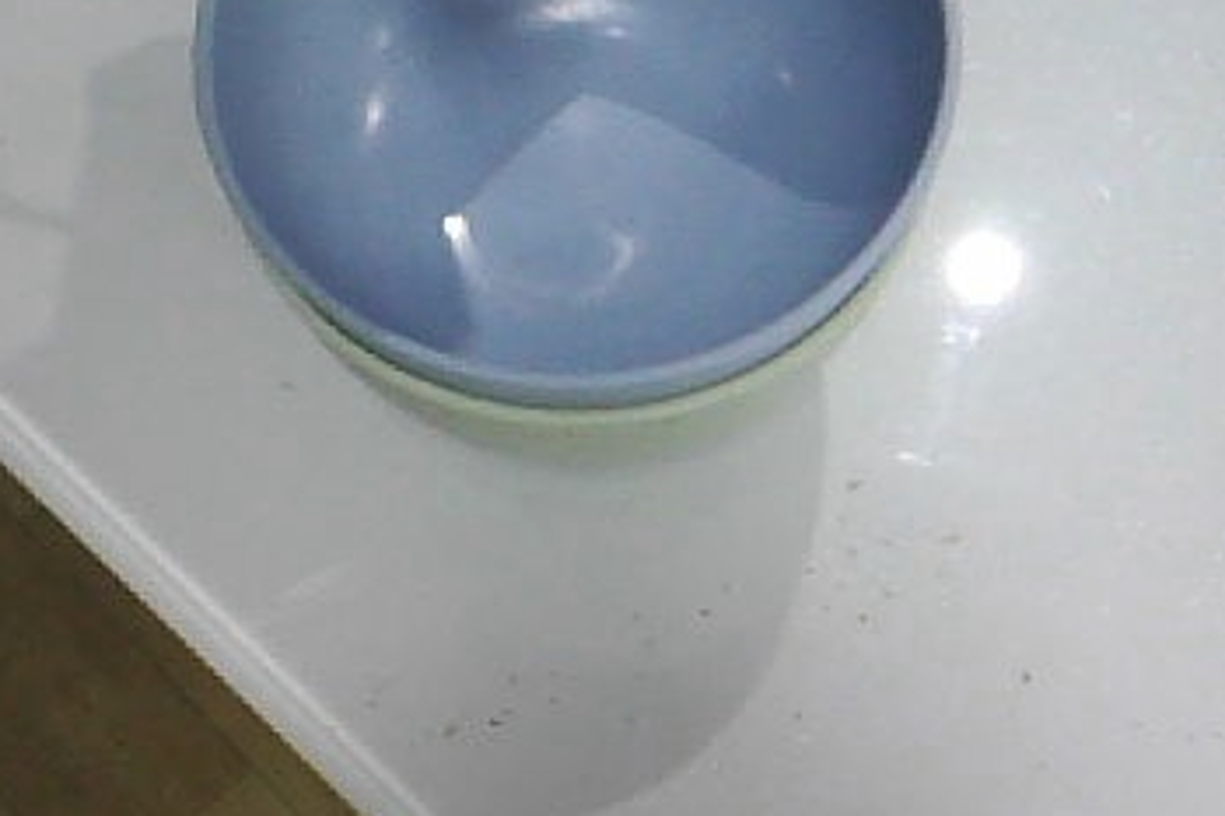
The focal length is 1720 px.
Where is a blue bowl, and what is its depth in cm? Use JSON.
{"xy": [582, 159], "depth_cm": 37.0}
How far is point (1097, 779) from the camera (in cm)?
34.1
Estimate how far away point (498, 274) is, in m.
0.361
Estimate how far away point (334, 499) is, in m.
0.363
